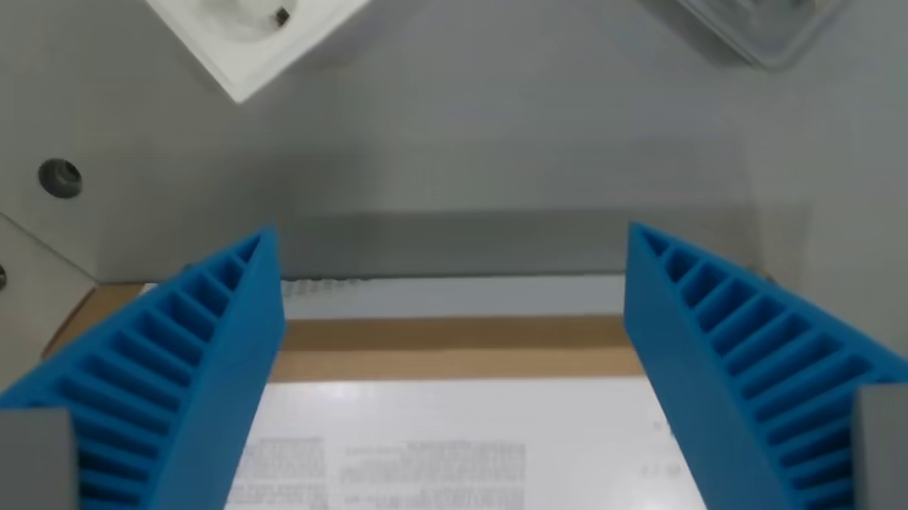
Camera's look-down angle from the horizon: 65°
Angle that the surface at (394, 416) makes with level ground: 1°
